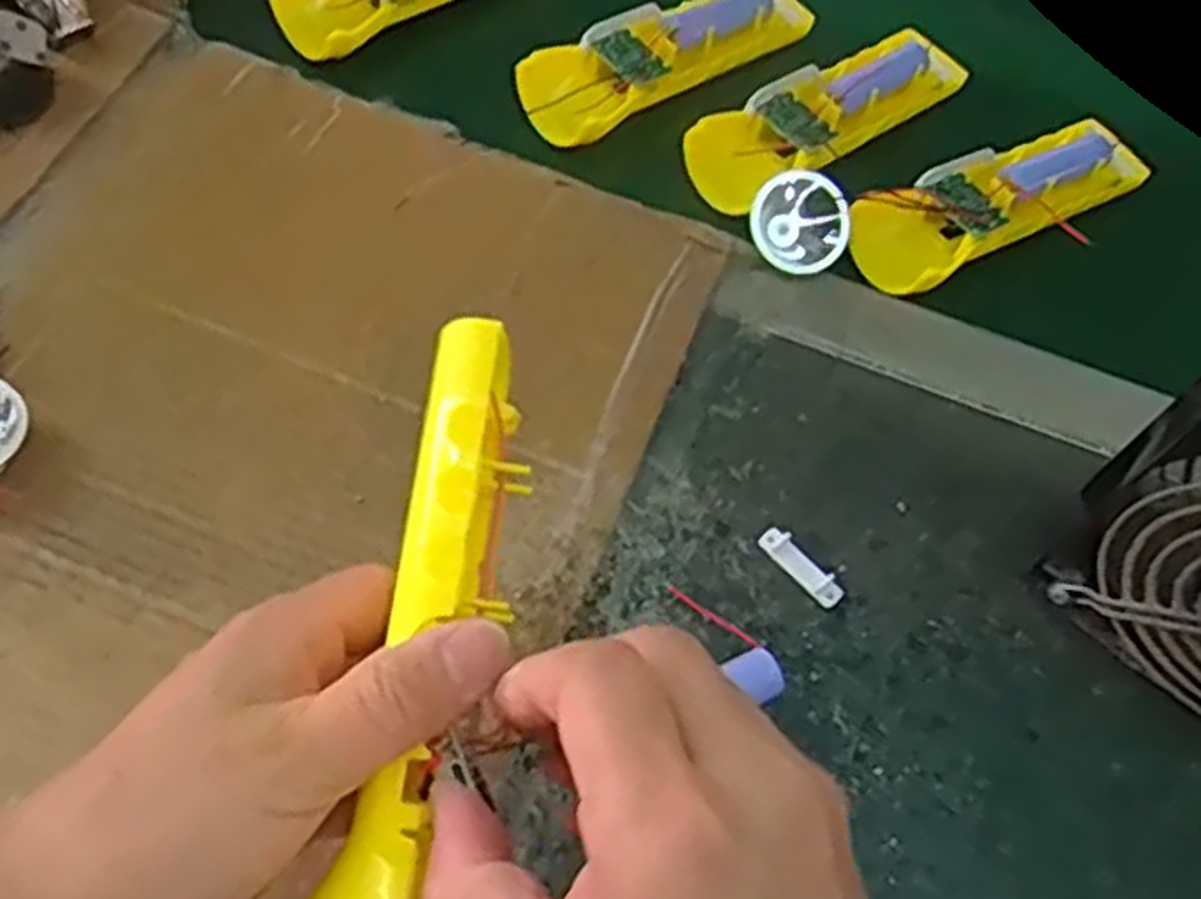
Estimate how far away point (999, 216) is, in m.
0.48
